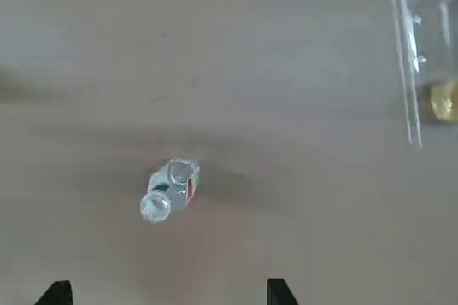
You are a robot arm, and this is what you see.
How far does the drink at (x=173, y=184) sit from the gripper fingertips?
35.3 centimeters.
